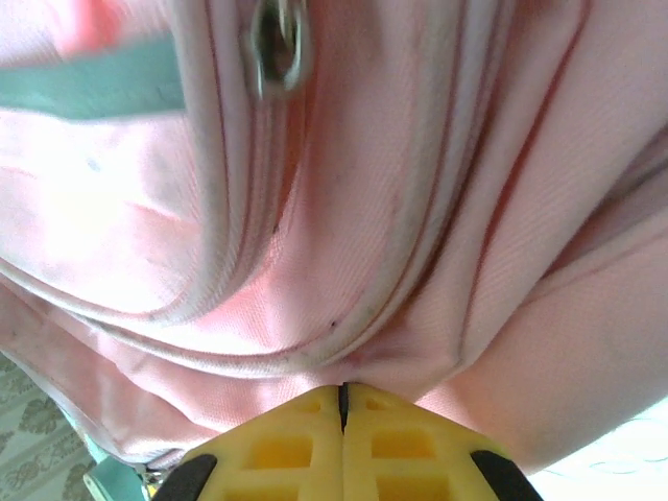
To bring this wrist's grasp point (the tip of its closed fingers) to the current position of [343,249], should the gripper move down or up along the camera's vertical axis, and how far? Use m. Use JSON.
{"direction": "up", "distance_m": 0.036}

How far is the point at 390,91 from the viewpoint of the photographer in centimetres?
6.8

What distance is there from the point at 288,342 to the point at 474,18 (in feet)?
0.249

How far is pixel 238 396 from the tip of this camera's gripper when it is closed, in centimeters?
4.5

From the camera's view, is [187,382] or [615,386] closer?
[615,386]

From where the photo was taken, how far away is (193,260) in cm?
9.1

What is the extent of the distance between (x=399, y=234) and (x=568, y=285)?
0.039 metres

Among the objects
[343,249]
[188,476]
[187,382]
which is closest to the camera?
[188,476]

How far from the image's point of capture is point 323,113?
0.076 meters

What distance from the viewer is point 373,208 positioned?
3.04 inches

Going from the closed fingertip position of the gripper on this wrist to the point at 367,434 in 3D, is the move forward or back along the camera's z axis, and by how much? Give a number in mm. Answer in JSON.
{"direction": "back", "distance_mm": 25}

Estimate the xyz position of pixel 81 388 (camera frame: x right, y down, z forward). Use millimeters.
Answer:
(-99, 54, 156)

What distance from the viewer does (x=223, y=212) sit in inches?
3.17

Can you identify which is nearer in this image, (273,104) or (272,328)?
(273,104)

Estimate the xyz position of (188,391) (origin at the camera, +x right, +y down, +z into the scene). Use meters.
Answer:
(-0.048, 0.046, 0.131)

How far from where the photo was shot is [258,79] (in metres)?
0.069

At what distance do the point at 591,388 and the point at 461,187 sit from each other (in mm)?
54

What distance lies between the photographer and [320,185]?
0.083m

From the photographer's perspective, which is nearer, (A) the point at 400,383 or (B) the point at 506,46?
(B) the point at 506,46

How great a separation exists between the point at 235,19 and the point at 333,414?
6.9 cm

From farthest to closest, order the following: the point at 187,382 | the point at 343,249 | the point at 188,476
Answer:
the point at 187,382 > the point at 343,249 > the point at 188,476

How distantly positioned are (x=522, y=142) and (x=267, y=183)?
48 mm

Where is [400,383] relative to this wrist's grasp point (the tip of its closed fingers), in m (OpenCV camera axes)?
(0.013, -0.005, 0.001)

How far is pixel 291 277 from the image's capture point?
9.4 centimetres

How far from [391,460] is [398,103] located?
5.6cm

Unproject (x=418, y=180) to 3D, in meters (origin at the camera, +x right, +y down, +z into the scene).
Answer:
(0.014, -0.012, 0.071)

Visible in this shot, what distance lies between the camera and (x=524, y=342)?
0.298ft
